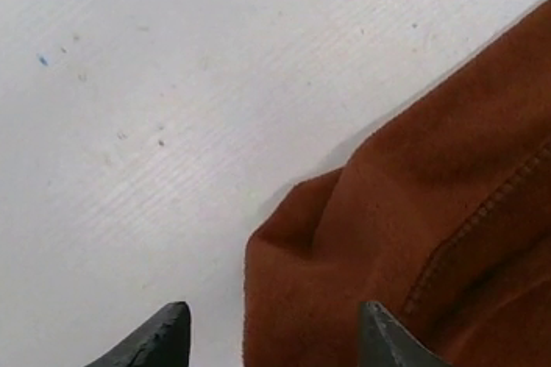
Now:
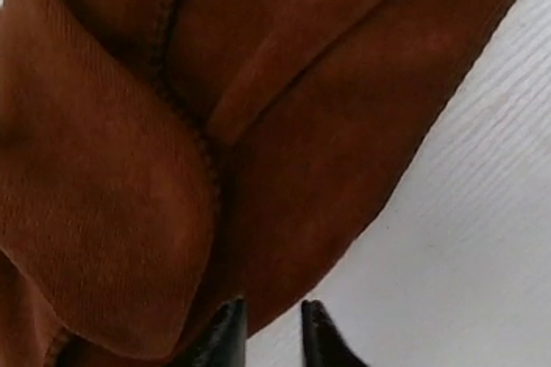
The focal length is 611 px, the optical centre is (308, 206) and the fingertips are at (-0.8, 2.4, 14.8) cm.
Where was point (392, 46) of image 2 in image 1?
out of view
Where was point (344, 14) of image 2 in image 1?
out of view
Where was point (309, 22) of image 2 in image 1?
out of view
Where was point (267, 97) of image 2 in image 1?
[537, 281]
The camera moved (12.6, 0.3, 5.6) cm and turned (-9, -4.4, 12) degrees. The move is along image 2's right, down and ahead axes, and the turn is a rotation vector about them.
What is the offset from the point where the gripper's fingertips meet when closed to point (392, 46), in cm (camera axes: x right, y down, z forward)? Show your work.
In image 1: out of view, so can't triangulate
Depth by eye ≈ 18.4 cm
Right of the camera = (x - centre x) * depth / focal length = (392 - 308) * 18.4 / 611 = 2.5 cm
Down from the camera = (y - centre y) * depth / focal length = (46 - 206) * 18.4 / 611 = -4.8 cm
From the fingertips = (right, down, depth) - fingertips = (2.5, -4.8, 18.4) - (-0.8, 2.4, 14.8) = (3.3, -7.2, 3.6) cm
If I closed now, would that point be between the fingertips? no
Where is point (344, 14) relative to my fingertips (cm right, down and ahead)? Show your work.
In image 1: out of view, so can't triangulate
Depth by eye ≈ 17.7 cm
Right of the camera = (x - centre x) * depth / focal length = (344 - 308) * 17.7 / 611 = 1.0 cm
Down from the camera = (y - centre y) * depth / focal length = (14 - 206) * 17.7 / 611 = -5.6 cm
From the fingertips = (right, down, depth) - fingertips = (1.0, -5.6, 17.7) - (-0.8, 2.4, 14.8) = (1.8, -8.0, 2.9) cm
If I closed now, would that point be between the fingertips? no
